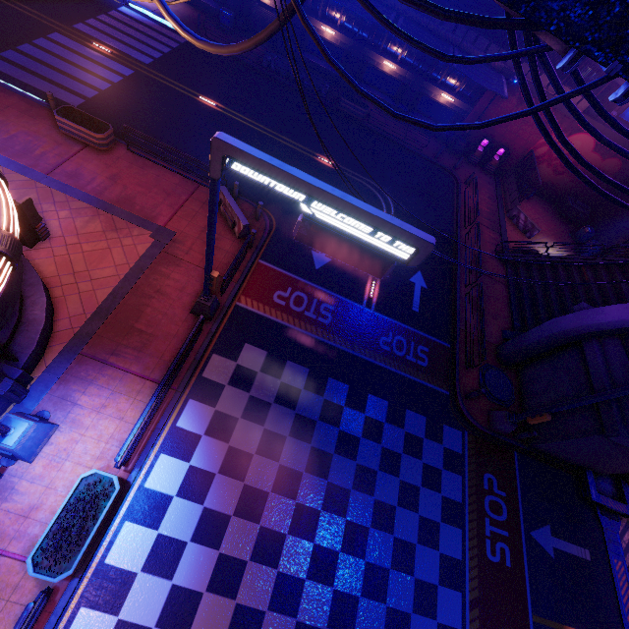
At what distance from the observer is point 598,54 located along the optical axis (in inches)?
187

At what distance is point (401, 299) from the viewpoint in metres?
16.4

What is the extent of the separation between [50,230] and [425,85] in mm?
26302

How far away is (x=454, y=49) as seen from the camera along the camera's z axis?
68.9 ft

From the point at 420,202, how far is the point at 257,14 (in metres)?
19.3

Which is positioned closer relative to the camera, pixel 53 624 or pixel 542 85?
pixel 542 85

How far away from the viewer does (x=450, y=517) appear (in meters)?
11.7

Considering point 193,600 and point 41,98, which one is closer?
point 193,600

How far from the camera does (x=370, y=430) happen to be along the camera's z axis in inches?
487

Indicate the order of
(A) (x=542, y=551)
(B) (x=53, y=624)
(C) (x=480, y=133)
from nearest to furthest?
(B) (x=53, y=624)
(A) (x=542, y=551)
(C) (x=480, y=133)

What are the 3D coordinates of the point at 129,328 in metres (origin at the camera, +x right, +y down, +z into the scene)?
(-6.54, 0.50, 11.10)

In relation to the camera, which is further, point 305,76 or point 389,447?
point 305,76

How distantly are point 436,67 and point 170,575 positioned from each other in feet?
105

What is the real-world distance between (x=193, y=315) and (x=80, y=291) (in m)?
3.87

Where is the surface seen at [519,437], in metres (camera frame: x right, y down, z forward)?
(9.10, 5.48, 13.96)

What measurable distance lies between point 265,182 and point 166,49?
2155cm

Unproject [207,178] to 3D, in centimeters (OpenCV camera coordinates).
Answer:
(-513, -655, 1513)

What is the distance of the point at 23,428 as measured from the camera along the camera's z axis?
804 cm

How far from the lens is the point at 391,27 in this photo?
218 inches

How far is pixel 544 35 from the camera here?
5152mm

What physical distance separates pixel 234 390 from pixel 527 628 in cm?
1294

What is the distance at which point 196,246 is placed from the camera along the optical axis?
13.7 metres

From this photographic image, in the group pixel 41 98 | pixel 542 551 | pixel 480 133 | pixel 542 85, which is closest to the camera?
pixel 542 85
